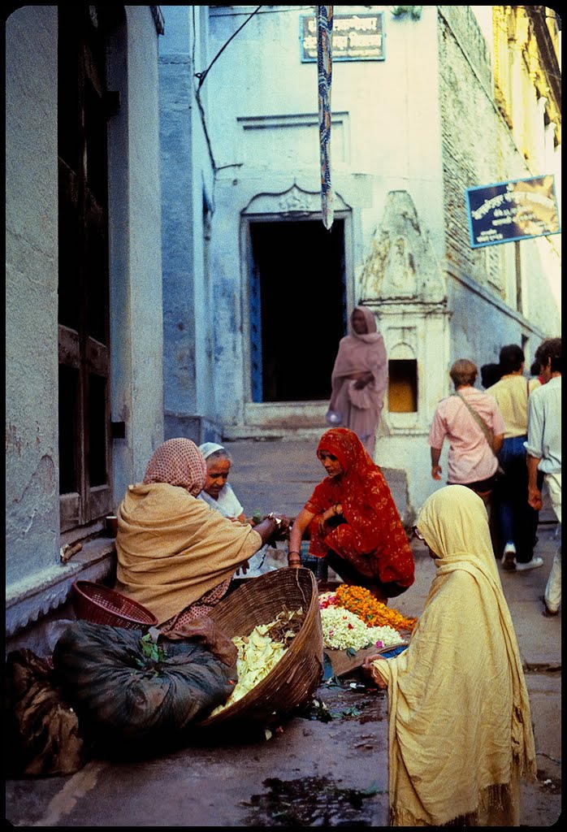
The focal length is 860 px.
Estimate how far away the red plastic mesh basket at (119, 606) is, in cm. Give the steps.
Endpoints: (72, 597), (155, 618)
True size ≈ 39.0 cm
Size in the image = √((155 − 72)² + (618 − 597)²) = 86 px
Distance from the camera = focal length × true size / size in the image = 860 × 39.0 / 86 = 390.0 cm
